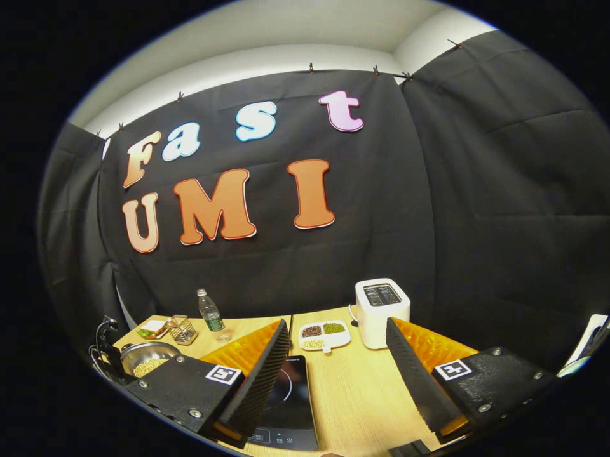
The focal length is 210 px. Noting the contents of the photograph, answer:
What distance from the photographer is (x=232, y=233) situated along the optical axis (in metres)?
0.818

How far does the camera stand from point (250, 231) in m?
0.823

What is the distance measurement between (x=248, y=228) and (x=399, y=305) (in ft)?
2.125

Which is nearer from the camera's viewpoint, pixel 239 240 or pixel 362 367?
pixel 362 367

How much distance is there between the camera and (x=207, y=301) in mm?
573

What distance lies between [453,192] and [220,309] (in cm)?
123.3

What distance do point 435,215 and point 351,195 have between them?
0.433 m

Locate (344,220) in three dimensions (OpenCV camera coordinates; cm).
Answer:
(16.3, -3.8, 84.1)

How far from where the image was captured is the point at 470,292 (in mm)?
617

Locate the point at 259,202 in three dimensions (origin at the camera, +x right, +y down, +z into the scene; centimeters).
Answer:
(-18.9, -12.3, 82.0)

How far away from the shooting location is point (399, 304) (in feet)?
1.323

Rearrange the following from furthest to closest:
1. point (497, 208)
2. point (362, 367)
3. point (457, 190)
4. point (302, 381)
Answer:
1. point (457, 190)
2. point (497, 208)
3. point (362, 367)
4. point (302, 381)

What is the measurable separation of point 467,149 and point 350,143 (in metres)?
0.531

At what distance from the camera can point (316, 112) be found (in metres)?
0.813

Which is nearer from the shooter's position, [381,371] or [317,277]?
[381,371]

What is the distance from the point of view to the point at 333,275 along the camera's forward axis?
0.846m

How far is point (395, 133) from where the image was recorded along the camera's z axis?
833 millimetres

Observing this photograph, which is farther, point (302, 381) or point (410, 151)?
point (410, 151)

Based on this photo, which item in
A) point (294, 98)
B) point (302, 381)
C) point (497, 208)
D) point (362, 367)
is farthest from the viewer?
point (294, 98)

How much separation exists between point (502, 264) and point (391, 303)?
53.3 centimetres

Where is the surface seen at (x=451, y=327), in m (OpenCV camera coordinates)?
(0.704, 0.561, 0.693)

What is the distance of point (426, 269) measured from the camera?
848 mm

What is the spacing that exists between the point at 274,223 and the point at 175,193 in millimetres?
513
